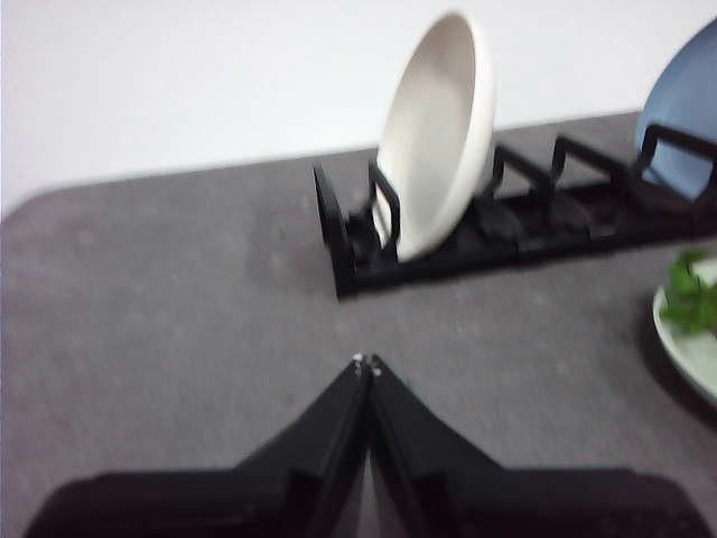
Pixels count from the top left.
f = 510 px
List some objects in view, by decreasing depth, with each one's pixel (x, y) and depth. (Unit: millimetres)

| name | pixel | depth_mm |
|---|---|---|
| blue plate | [683, 98] | 511 |
| black dish rack | [550, 221] | 466 |
| white plate | [434, 146] | 442 |
| green leafy vegetable | [691, 303] | 317 |

